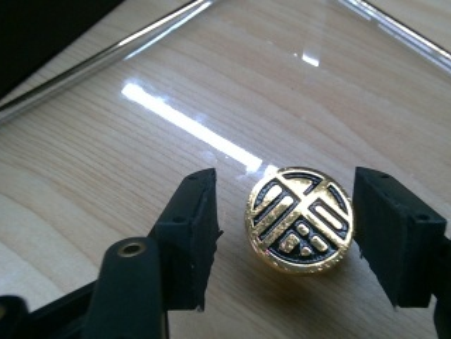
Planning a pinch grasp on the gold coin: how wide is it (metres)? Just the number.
0.031

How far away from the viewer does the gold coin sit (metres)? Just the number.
0.093

